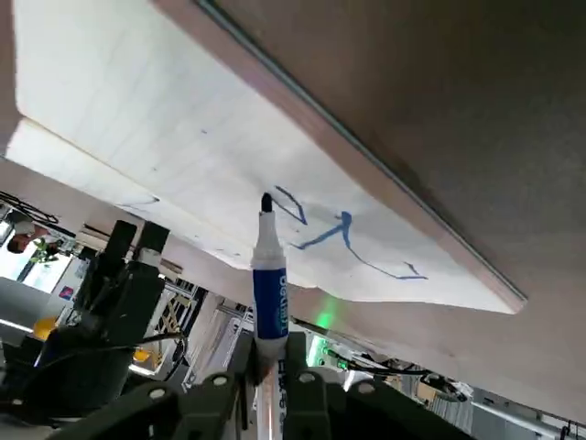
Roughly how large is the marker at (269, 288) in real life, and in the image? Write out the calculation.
Real span: about 6.5 cm
Edge pixels: (264, 193), (273, 362)
Span in pixels = sqrt((273 - 264)^2 + (362 - 193)^2) = 169 px
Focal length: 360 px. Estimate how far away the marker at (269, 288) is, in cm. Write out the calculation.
Depth = focal length * real span / span in pixels = 360 * 6.5 / 169 = 13.8 cm
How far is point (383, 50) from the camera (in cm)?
7.0
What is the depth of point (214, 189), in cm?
15.9
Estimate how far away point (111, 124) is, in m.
0.14
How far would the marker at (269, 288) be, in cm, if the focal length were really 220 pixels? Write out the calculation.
Depth = focal length * real span / span in pixels = 220 * 6.5 / 169 = 8.5 cm
